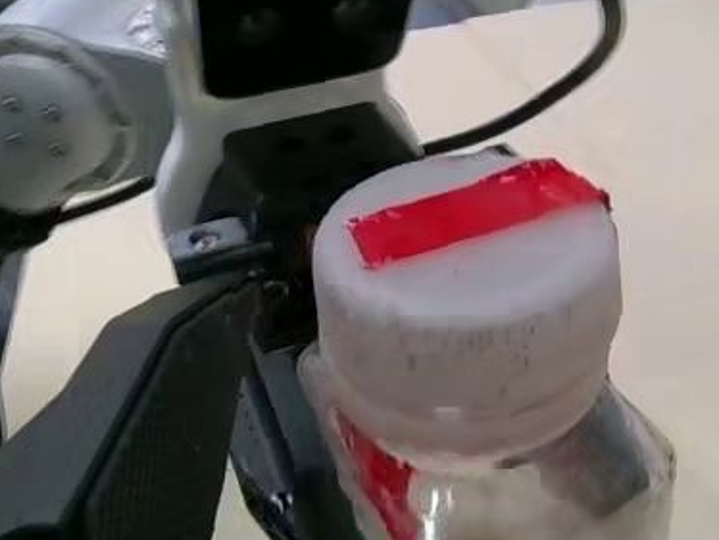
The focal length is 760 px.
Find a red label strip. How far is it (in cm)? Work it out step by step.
Location: (518, 195)
Edge pixels: (354, 240), (584, 180)
Apparent size = √((584 − 354)² + (240 − 180)²) = 238 px
Physical size ≈ 3.2 cm
Depth = focal length × physical size / apparent size = 760 × 3.2 / 238 = 10.2 cm
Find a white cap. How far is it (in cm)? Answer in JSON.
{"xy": [468, 348], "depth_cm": 8.3}
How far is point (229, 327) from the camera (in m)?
0.09
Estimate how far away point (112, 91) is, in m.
0.23
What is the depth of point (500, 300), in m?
0.08
